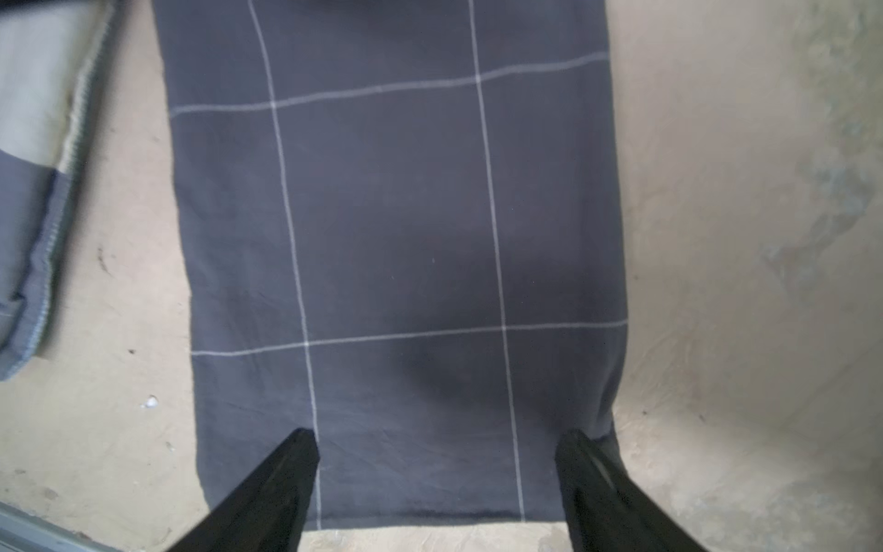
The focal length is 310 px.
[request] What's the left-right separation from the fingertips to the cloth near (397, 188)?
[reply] Left: 0.7 in.
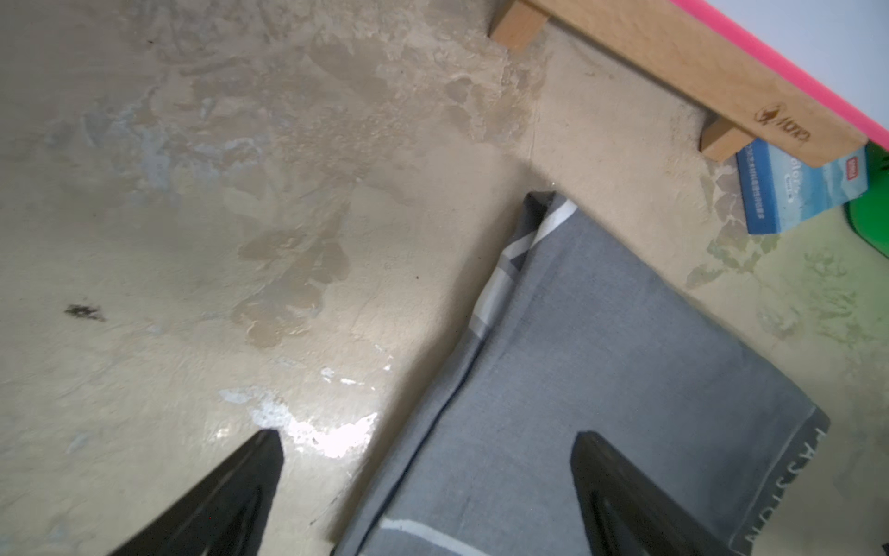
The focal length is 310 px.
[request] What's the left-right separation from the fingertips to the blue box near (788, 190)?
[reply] Right: 9.2 in.
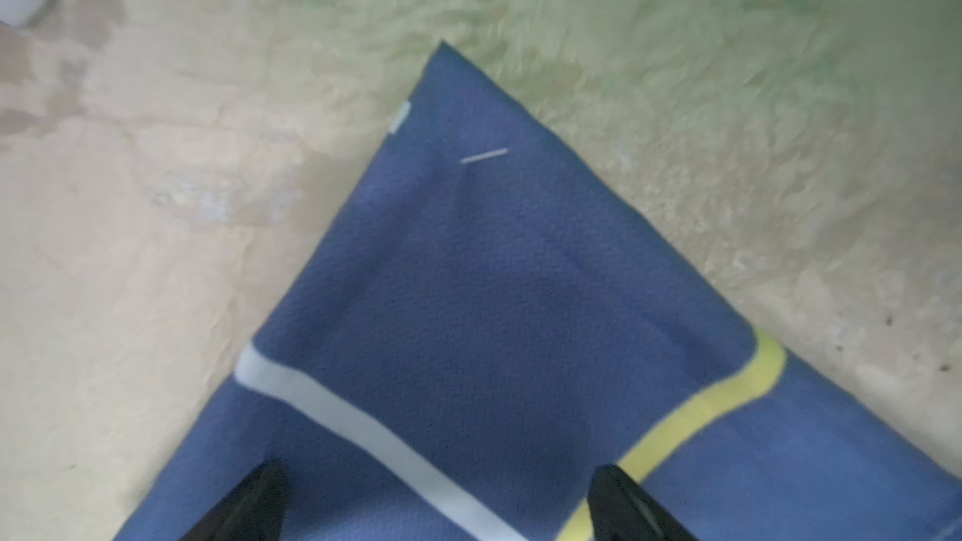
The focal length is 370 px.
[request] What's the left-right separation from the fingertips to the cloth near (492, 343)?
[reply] Right: 0.6 in.
